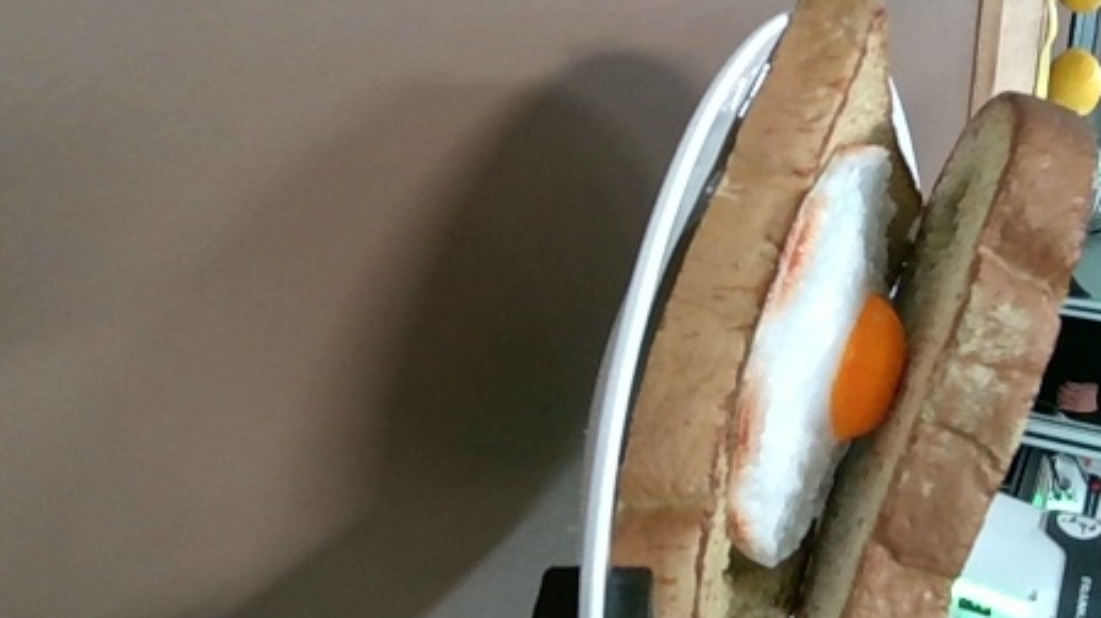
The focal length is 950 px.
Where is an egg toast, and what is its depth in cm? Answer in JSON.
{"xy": [756, 398], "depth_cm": 17.4}
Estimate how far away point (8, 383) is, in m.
0.120
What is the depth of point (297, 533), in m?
0.170
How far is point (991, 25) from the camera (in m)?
0.709
